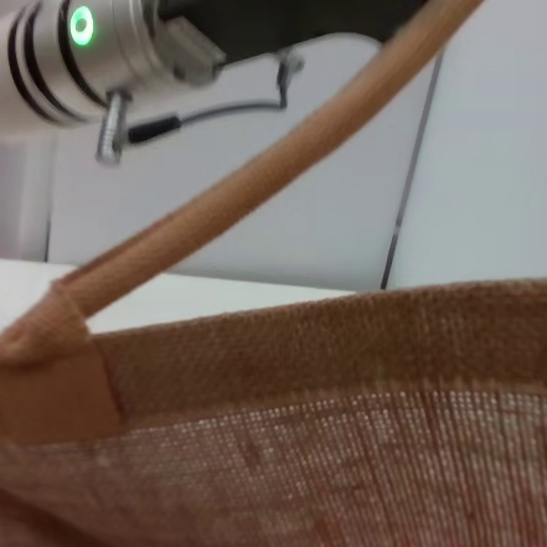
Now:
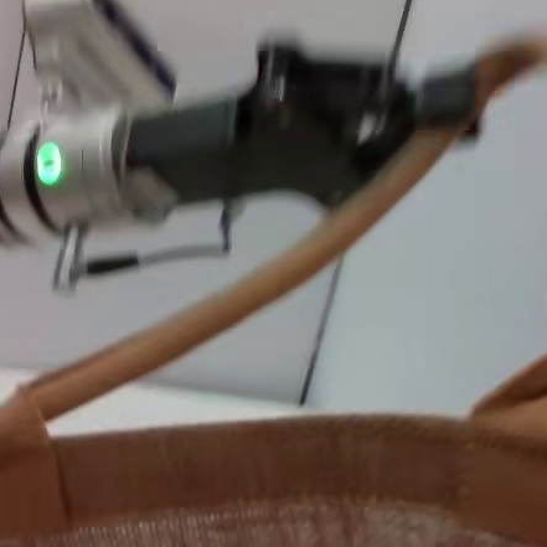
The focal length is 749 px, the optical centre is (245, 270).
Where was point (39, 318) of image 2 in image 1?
[113, 216]
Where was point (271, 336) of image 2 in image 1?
[347, 225]
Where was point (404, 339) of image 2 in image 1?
[491, 219]
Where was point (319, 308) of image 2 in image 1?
[397, 193]
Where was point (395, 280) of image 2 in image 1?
[479, 158]
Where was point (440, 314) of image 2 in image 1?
[531, 190]
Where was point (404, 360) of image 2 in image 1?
[491, 241]
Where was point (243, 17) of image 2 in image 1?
out of view
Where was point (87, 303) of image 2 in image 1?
[159, 199]
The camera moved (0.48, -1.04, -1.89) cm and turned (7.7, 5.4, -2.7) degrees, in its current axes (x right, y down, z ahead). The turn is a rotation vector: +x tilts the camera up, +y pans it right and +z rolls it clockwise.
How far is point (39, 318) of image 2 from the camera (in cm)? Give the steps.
In image 1: (113, 216)
Lens distortion: small
With the camera's turn undone = (113, 216) rotated by (-7.7, -5.4, 2.7) degrees = (39, 309)
Disparity in y = 309 - 318 = -9 px, too small to triangulate
Depth by eye ~ 81.3 cm
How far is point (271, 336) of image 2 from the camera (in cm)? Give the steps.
In image 1: (347, 225)
Lens distortion: small
With the camera's turn undone = (347, 225) rotated by (-7.7, -5.4, 2.7) degrees = (275, 329)
Disparity in y = 329 - 336 = -7 px, too small to triangulate
Depth by eye ~ 90.8 cm
